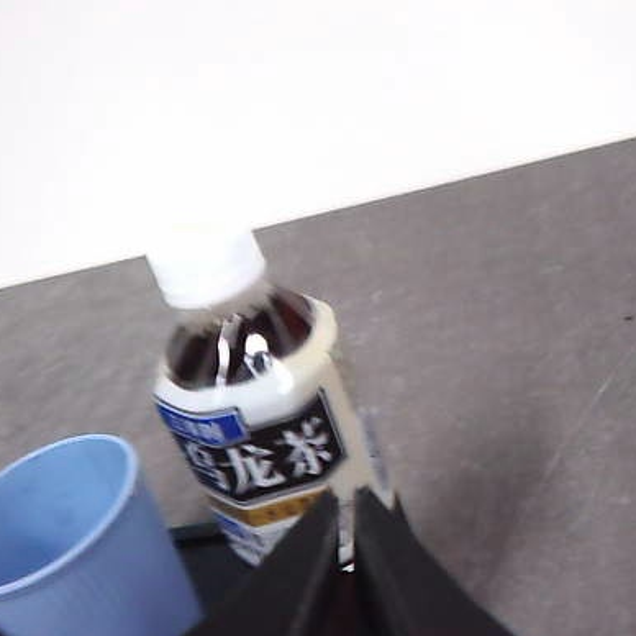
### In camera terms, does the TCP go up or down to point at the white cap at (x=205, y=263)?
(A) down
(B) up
B

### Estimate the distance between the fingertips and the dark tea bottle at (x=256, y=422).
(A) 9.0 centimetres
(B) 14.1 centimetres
A

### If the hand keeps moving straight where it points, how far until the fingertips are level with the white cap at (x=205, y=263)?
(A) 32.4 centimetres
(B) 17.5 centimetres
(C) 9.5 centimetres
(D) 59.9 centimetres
C

